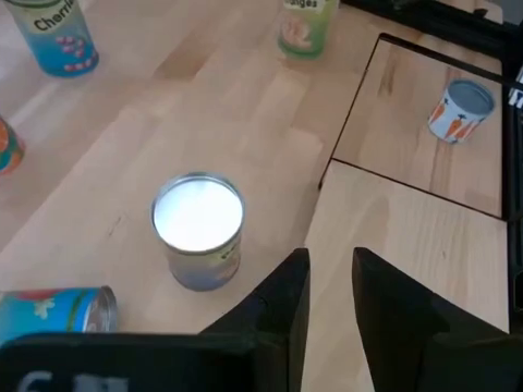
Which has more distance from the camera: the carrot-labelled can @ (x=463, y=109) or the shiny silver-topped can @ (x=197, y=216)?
carrot-labelled can

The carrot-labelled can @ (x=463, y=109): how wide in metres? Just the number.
0.056

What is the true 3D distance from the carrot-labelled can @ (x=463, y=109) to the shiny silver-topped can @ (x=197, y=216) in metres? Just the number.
0.351

